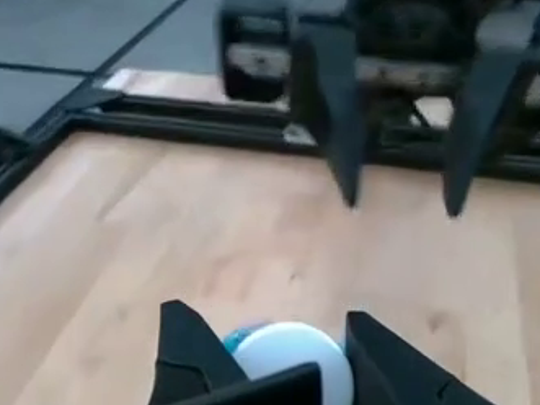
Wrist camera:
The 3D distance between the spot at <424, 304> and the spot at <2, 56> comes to 328.9 centimeters.
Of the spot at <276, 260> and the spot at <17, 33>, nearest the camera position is the spot at <276, 260>.
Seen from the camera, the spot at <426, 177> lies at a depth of 60.3 centimeters.
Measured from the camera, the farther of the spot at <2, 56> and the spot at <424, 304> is the spot at <2, 56>.
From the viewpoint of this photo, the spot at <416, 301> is 45.8 centimeters away.
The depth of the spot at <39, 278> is 50.0 centimeters.
